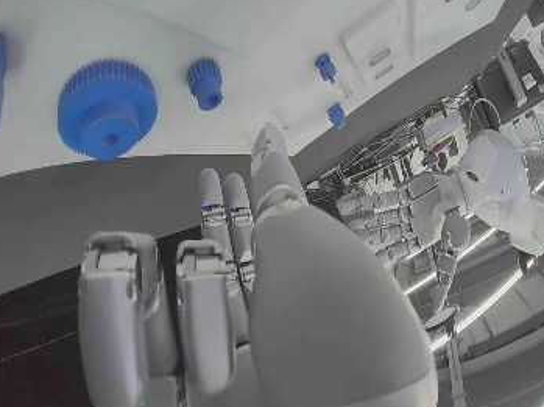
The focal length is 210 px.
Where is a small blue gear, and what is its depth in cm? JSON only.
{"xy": [208, 78], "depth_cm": 11.0}
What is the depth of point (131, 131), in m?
0.097
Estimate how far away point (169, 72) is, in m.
0.102
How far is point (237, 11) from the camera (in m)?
0.088
